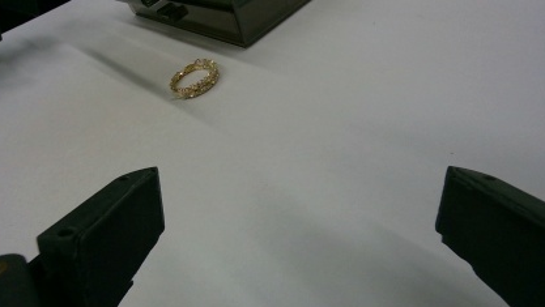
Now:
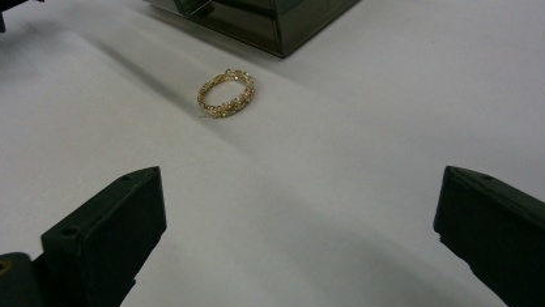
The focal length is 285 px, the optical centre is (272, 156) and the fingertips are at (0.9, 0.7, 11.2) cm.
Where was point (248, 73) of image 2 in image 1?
[213, 60]
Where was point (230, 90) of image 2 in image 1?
[198, 76]
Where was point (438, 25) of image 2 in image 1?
[381, 10]
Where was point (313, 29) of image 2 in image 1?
[271, 22]
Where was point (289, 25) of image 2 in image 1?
[248, 18]
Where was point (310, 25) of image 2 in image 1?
[268, 18]
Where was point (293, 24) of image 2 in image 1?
[252, 17]
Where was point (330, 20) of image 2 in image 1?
[286, 14]
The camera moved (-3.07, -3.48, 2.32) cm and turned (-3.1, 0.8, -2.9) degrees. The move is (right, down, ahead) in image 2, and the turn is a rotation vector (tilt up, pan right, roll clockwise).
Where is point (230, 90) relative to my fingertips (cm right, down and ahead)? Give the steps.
Same point in image 1: (198, 76)
Lens distortion: small
Without the rotation = (198, 76) rotated by (3.1, -0.8, 2.9) degrees = (197, 55)
Parallax in y = 55 - 90 = -35 px
Pixels from centre = 55 - 156 = -101 px
Depth = (focal length * move down - pixels from centre * move ahead) / parallax = (285 * (-3.48) - (-101) * 2.32) / (-35) = (-991.8 - (-234.32)) / (-35) = -757.48 / (-35) = 21.6 cm
Right of the camera = (x - centre x) * depth / focal length = (230 - 272) * 21.6 / 285 = -3.2 cm
Down from the camera = (y - centre y) * depth / focal length = (90 - 156) * 21.6 / 285 = -5.0 cm
From the fingertips = (right, down, depth) - fingertips = (-3.2, -5.0, 21.6) - (0.9, 0.7, 11.2) = (-4.1, -5.7, 10.4) cm
Would the fingertips close on that exact spot? no
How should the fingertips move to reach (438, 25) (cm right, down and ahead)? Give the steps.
Same point in image 1: (381, 10)
Lens distortion: small
Without the rotation = (381, 10) rotated by (3.1, -0.8, 2.9) degrees = (387, -3)
Parallax in x = 387 - 438 = -51 px
Pixels from centre = 387 - 272 = 115 px
Depth = (focal length * move right - pixels from centre * move ahead) / parallax = (285 * (-3.07) - 115 * 2.32) / (-51) = (-874.95 - 266.8) / (-51) = -1141.75 / (-51) = 22.4 cm
Right of the camera: about 13.2 cm
Down from the camera: about -10.4 cm
From the fingertips = (right, down, depth) - fingertips = (13.2, -10.4, 22.4) - (0.9, 0.7, 11.2) = (12.3, -11.1, 11.2) cm
Would the fingertips close on that exact spot? no
